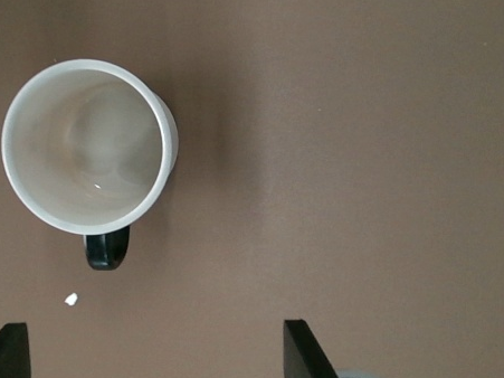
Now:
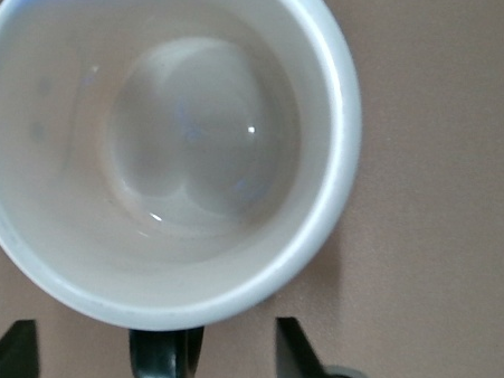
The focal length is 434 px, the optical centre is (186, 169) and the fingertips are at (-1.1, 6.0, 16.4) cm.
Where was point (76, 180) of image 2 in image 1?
[52, 170]
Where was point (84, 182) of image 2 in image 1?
[57, 171]
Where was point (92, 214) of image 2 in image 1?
[62, 187]
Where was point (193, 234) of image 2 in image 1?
[120, 196]
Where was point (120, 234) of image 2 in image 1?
[78, 197]
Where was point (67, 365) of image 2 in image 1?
[53, 278]
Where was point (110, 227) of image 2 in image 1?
[72, 194]
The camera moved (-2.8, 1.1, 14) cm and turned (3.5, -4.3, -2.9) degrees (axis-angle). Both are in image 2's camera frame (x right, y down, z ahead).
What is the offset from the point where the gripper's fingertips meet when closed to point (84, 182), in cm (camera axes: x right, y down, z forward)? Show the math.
In image 1: (57, 171)
Lens distortion: small
Without the rotation = (57, 171) rotated by (-3.5, 4.3, 2.9) degrees = (91, 192)
Disparity in y = 192 − 182 = 10 px
Pixels from centre = 192 − 169 = 23 px
Depth = (focal length × move down − pixels from centre × move ahead) / disparity = (434 × 1.1 − 23 × 14) / 10 = (477.4 − 322) / 10 = 155.4 / 10 = 15.5 cm
Right of the camera = (x − centre x) × depth / focal length = (84 − 186) × 15.5 / 434 = -3.6 cm
Down from the camera = (y − centre y) × depth / focal length = (182 − 169) × 15.5 / 434 = 0.5 cm
From the fingertips = (right, down, depth) − fingertips = (-3.6, 0.5, 15.5) − (-1.1, 6.0, 16.4) = (-2.5, -5.5, -0.9) cm
If I closed now, would that point be between the fingertips? no
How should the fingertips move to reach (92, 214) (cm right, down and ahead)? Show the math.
In image 1: (62, 187)
Lens distortion: small
Without the rotation = (62, 187) rotated by (-3.5, 4.3, 2.9) degrees = (95, 208)
Disparity in y = 208 − 214 = -6 px, too small to triangulate
Depth ≈ 15.2 cm
Right of the camera = (x − centre x) × depth / focal length = (92 − 186) × 15.2 / 434 = -3.3 cm
Down from the camera = (y − centre y) × depth / focal length = (214 − 169) × 15.2 / 434 = 1.6 cm
From the fingertips = (right, down, depth) − fingertips = (-3.3, 1.6, 15.2) − (-1.1, 6.0, 16.4) = (-2.2, -4.4, -1.2) cm
If I closed now, would that point be between the fingertips? no
